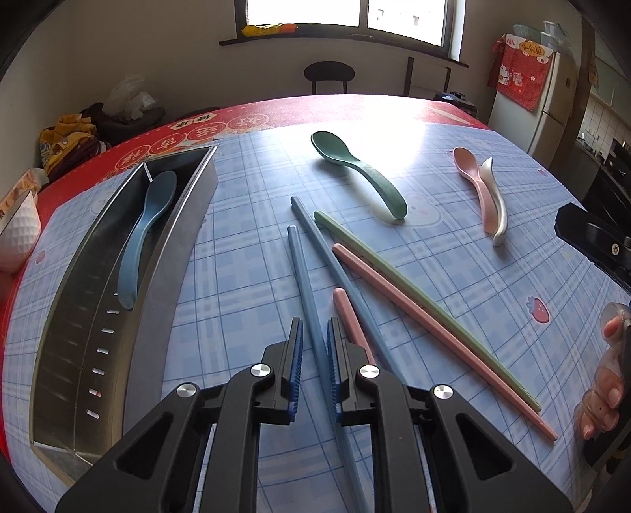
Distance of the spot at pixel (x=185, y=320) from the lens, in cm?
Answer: 13.3 cm
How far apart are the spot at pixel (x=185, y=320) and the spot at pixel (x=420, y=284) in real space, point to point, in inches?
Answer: 6.0 in
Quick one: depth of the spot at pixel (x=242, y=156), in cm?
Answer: 26.2 cm
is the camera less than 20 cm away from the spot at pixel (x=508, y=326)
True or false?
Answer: True
